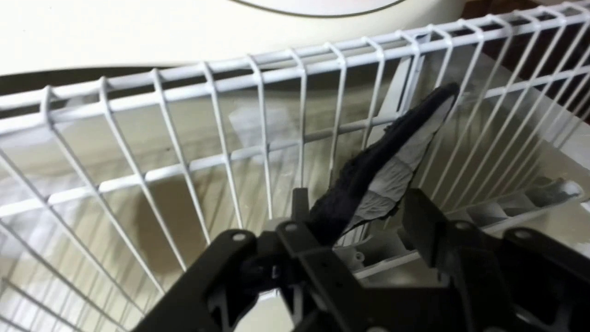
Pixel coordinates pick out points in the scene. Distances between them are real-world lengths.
**I want to know how far point (481, 207) is from point (568, 213).**
~263 millimetres

**Point (568, 213) is how far from the camera?**
~567 millimetres

**Give an estimate of the distance between point (422, 194) and point (203, 291).**
~106 millimetres

**What's the distance from my viewpoint to point (481, 207)?**
~427 millimetres

**Could you estimate how far point (321, 43) is from the camera?**
~354 millimetres

**Say the depth of point (422, 194).**
~155 millimetres

**Compare the depth of point (218, 182) and point (203, 291). Which is farther?**
point (218, 182)

**how far apart point (218, 182) and point (321, 43)**
~303 millimetres

